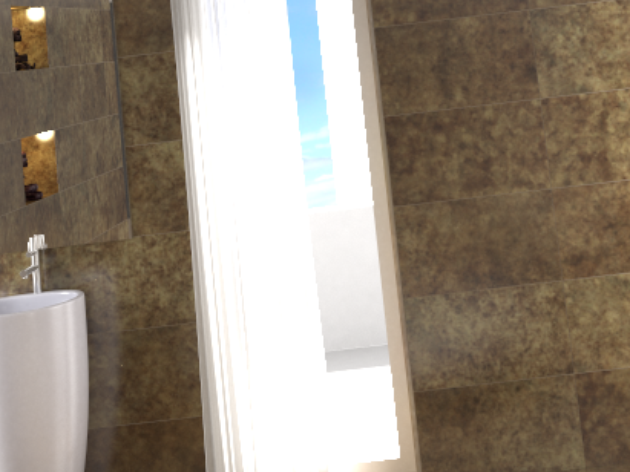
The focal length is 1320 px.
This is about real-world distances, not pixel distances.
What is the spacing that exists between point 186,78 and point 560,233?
1617 mm

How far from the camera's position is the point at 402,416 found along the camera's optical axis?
569 centimetres

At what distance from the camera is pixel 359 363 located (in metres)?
7.82

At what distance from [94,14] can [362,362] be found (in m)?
3.07

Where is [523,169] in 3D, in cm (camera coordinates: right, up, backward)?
(83, 25, -538)

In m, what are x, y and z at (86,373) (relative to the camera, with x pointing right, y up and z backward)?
(-0.86, -0.49, -5.47)

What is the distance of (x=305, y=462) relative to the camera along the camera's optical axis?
5.60 m

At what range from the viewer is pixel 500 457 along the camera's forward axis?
5563mm

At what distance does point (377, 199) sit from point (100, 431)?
1.40 metres

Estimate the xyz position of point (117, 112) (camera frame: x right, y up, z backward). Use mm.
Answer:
(-801, 496, -5522)

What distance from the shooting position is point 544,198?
5.39 m

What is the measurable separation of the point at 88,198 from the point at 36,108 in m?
0.42

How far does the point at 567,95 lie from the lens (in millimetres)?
5320

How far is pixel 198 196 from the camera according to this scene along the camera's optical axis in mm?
5513

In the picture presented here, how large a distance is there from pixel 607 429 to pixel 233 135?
1.86m

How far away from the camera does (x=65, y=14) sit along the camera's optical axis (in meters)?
5.48

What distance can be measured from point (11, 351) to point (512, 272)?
191 centimetres

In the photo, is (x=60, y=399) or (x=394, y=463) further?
(x=394, y=463)

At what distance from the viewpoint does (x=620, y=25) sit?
525cm
